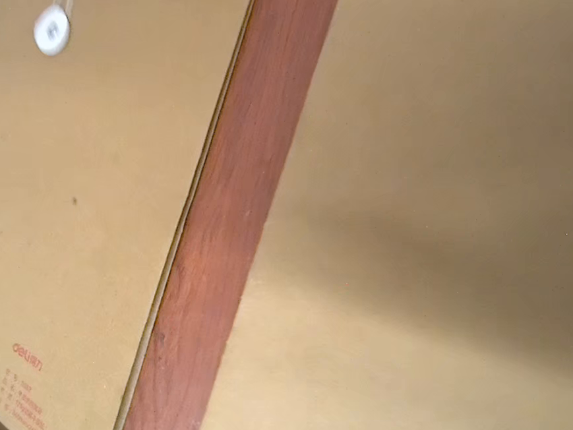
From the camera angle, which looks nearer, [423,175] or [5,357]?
[423,175]

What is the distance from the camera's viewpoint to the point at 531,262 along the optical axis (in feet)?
0.53

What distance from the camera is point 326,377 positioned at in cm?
17.5

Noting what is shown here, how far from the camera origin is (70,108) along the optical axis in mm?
224

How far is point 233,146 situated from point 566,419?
14.0cm

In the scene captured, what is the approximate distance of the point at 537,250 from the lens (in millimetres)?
162

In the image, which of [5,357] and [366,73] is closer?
[366,73]

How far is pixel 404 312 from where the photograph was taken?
170 mm

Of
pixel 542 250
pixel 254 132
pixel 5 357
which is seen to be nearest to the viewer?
pixel 542 250

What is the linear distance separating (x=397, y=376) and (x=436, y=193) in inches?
2.40

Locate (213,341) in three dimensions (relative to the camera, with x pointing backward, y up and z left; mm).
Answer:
(-189, -51, 32)

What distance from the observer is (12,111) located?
0.774 feet

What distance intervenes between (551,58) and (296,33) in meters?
0.09

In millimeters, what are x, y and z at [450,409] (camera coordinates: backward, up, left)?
(-163, -60, -51)

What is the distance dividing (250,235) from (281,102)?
0.176ft

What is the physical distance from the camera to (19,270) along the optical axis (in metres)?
0.22

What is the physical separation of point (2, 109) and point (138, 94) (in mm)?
101

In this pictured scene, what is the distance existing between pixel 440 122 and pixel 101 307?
16.5cm

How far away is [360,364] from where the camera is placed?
0.17 meters

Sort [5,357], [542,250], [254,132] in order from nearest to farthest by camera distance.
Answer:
[542,250] → [254,132] → [5,357]

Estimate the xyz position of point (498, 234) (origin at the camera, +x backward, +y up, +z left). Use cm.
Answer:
(-16.6, -0.6, -6.6)

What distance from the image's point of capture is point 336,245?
0.586ft
